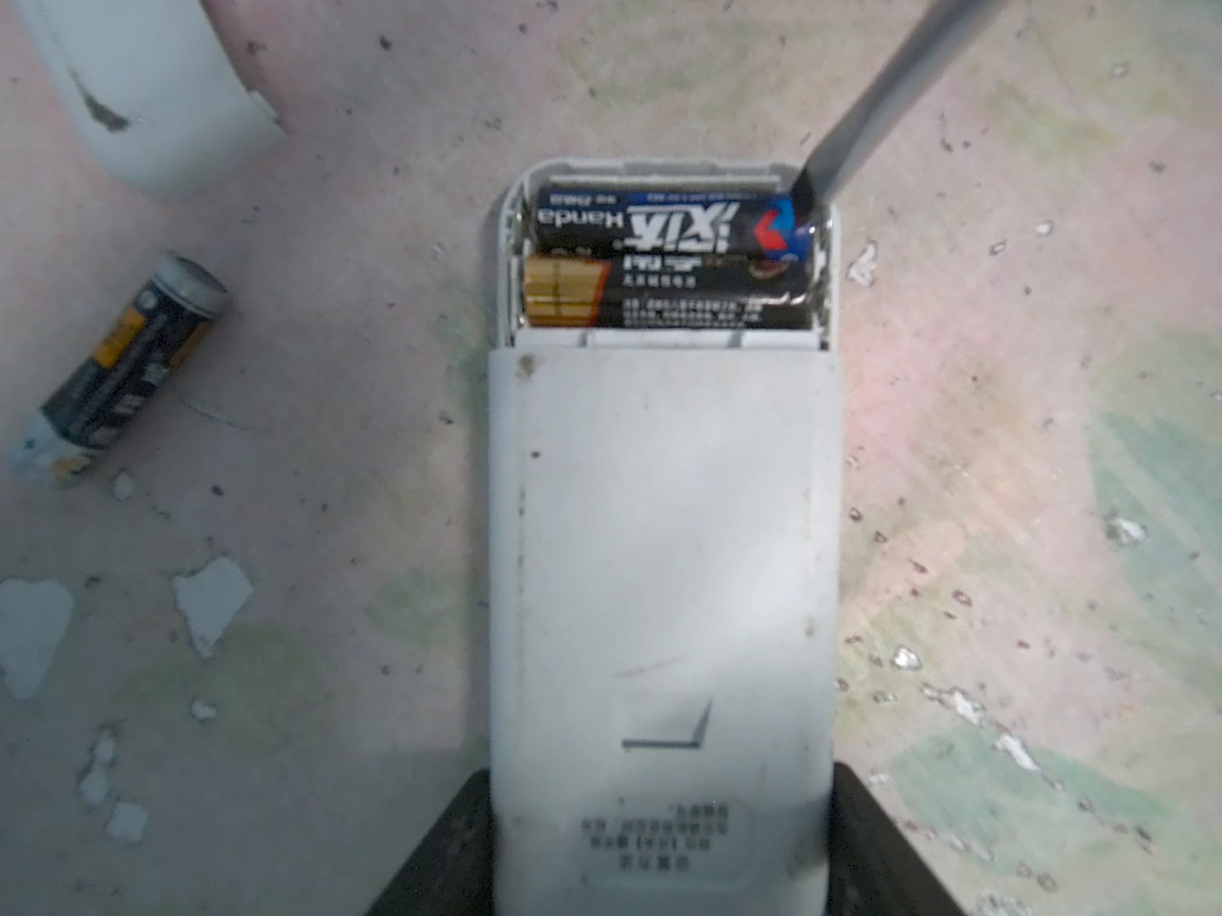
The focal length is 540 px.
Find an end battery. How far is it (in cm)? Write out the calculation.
Pixel: (168, 319)
Edges: (35, 480), (204, 270)
Size in the image = √((204 - 35)² + (480 - 270)²) = 270 px
True size ≈ 4.3 cm
Distance from the camera = focal length · true size / size in the image = 540 · 4.3 / 270 = 8.6 cm
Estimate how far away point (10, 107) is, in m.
0.097
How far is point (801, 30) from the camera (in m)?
0.094
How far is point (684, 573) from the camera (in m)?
0.080
